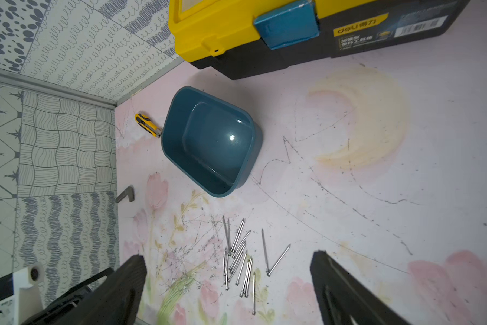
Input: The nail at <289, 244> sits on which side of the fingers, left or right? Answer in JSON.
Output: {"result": "right"}
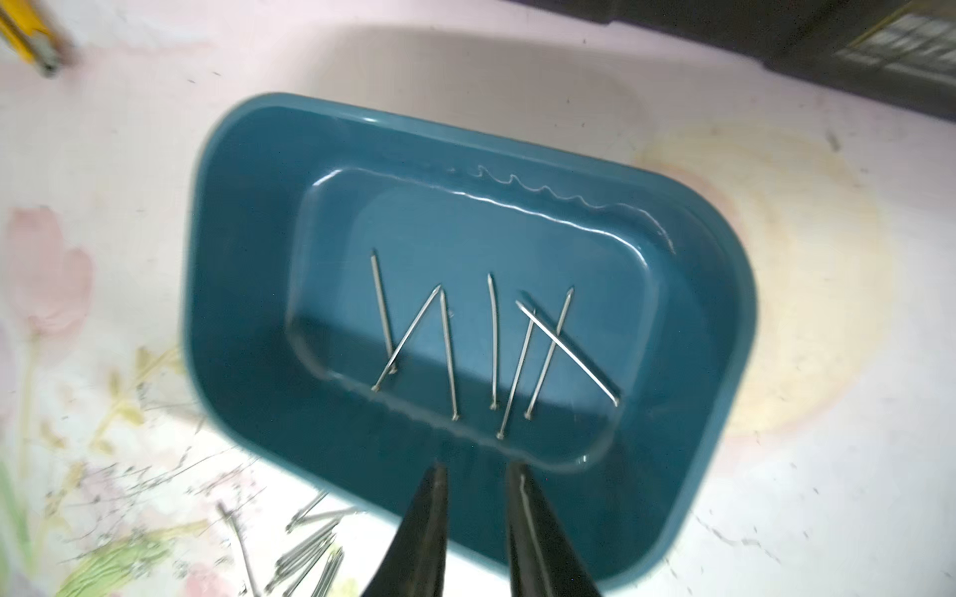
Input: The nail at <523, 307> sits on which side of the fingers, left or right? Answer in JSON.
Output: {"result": "right"}
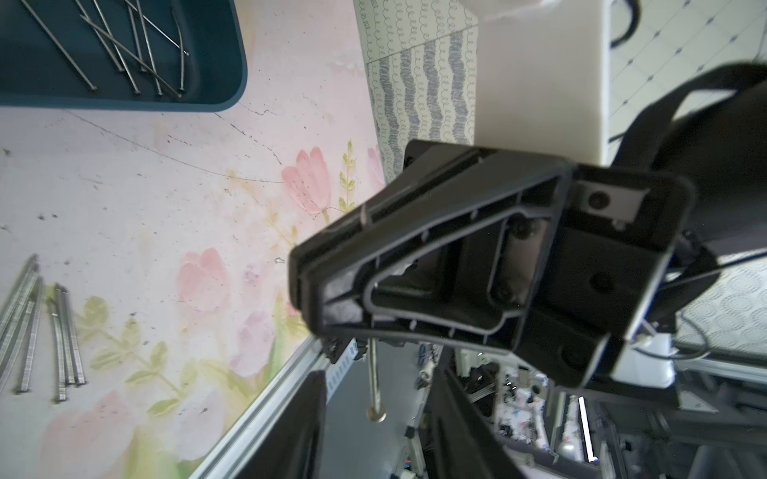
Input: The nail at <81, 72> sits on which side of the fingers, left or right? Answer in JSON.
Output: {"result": "left"}
